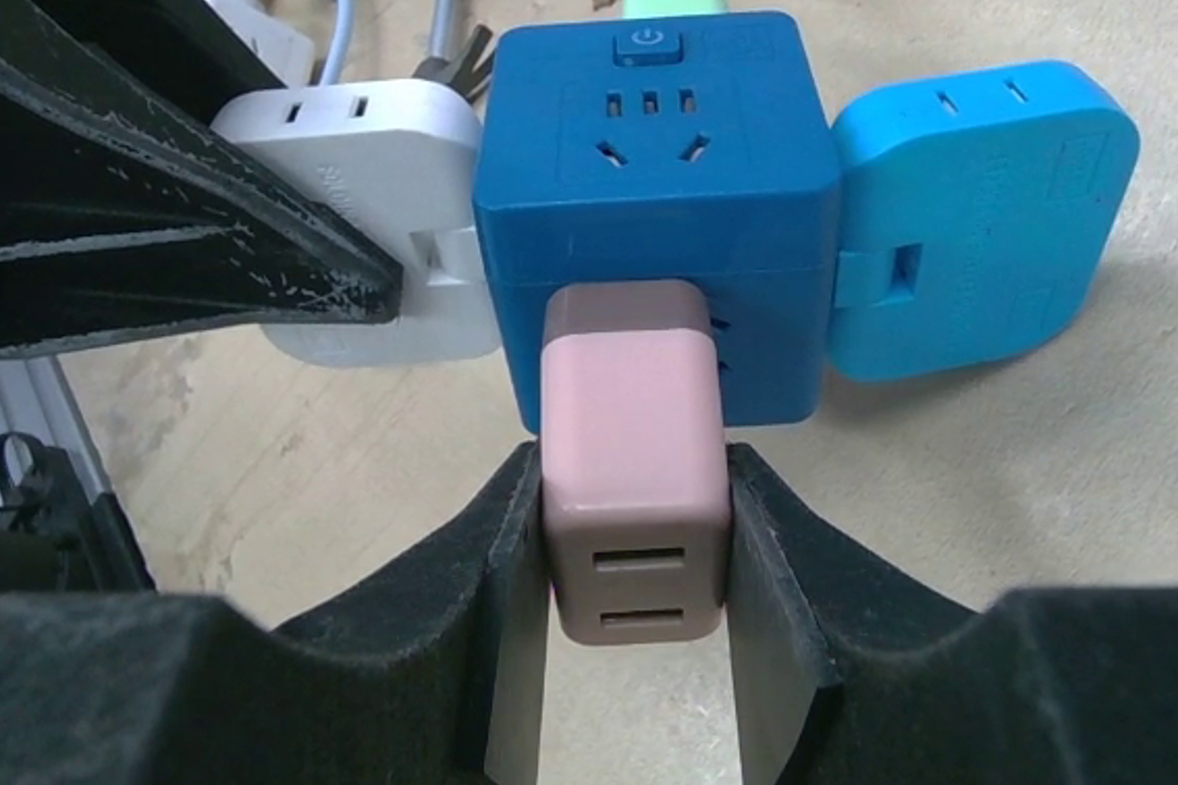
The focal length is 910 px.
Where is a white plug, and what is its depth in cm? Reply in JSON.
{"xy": [358, 217], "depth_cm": 17.3}
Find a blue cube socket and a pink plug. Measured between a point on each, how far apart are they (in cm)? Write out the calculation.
Blue cube socket: pixel (659, 196), depth: about 13.6 cm
Pink plug: pixel (636, 476), depth: about 11.9 cm
Difference in the image plane: about 3.9 cm
Depth difference = 13.6 - 11.9 = 1.7 cm
Distance = sqrt(difference in the image plane^2 + depth difference^2) = sqrt(3.9^2 + 1.7^2) = 4.3 cm
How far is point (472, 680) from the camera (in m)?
0.068
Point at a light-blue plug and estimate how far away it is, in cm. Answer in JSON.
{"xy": [981, 217], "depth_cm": 16.3}
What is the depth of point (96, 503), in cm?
43.4
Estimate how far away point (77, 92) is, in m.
0.135
